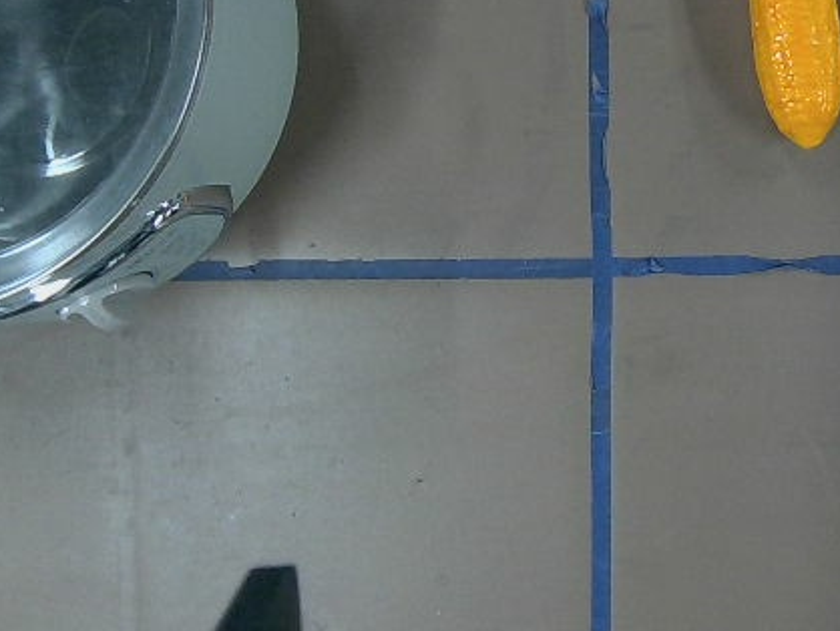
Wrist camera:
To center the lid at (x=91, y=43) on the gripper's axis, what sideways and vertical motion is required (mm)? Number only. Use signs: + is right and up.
(-173, 117)

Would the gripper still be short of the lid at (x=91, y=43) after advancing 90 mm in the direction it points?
Yes

